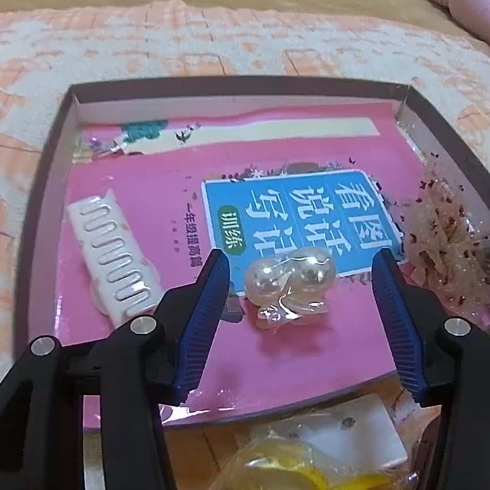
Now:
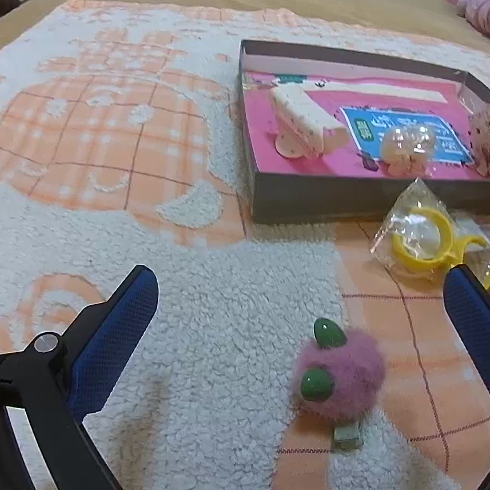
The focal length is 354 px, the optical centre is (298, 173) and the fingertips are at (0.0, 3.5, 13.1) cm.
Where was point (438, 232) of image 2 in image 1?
out of view
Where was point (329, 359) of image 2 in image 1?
out of view
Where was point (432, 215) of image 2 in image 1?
[295, 472]
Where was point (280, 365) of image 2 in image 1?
out of view
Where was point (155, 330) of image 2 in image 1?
out of view
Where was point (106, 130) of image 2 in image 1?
out of view
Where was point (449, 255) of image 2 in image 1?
out of view
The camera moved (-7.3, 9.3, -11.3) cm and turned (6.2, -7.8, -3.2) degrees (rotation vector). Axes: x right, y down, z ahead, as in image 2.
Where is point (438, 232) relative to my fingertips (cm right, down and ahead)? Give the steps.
In image 1: out of view, so can't triangulate
Depth by eye ≈ 18.8 cm
Right of the camera ≈ 8.0 cm
Down from the camera ≈ 3.3 cm
Offset = (right, down, depth) − fingertips = (8.0, 3.3, 18.8) − (0.0, 3.5, 13.1) = (8.0, -0.2, 5.7) cm
Between the fingers? no
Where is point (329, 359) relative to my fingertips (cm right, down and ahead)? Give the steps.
In image 1: out of view, so can't triangulate
Depth by eye ≈ 11.7 cm
Right of the camera ≈ 1.2 cm
Down from the camera ≈ 6.9 cm
Offset = (right, down, depth) − fingertips = (1.2, 6.9, 11.7) − (0.0, 3.5, 13.1) = (1.2, 3.4, -1.4) cm
Between the fingers? no
